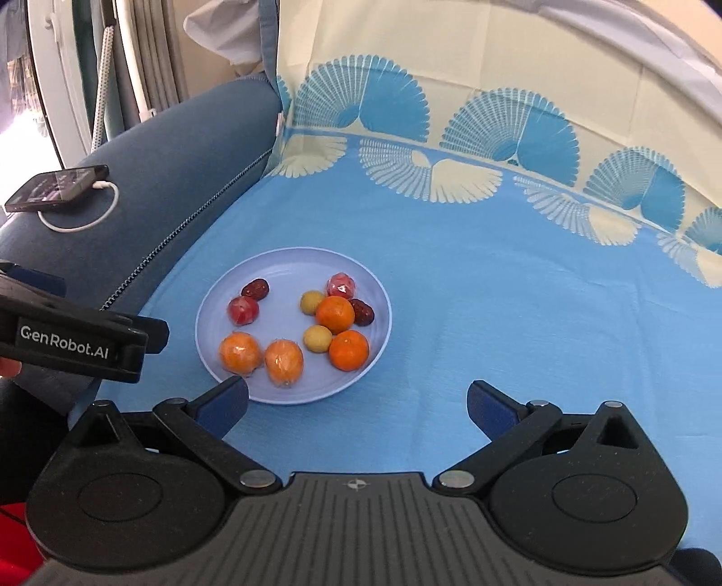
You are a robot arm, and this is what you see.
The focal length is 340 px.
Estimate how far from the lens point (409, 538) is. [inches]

1.7 inches

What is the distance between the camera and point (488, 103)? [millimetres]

503 millimetres

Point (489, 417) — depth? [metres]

0.111 metres

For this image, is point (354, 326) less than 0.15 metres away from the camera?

no

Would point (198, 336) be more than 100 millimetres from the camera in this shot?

yes

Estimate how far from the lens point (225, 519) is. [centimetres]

4.5 centimetres

